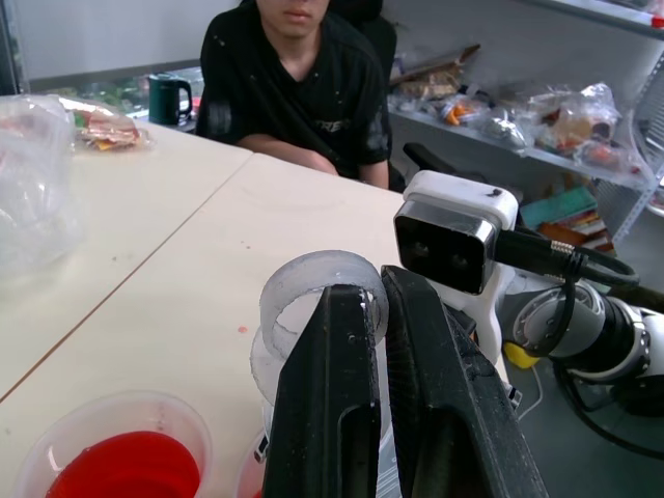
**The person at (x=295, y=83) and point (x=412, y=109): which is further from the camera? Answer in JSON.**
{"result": "point (x=412, y=109)"}

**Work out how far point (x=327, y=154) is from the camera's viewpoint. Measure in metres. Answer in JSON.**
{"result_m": 0.956}

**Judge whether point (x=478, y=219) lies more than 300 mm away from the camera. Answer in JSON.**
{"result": false}

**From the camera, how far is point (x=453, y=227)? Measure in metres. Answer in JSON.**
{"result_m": 0.171}

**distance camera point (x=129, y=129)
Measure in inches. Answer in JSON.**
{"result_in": 23.9}

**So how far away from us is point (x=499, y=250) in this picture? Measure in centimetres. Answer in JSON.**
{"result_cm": 19.4}

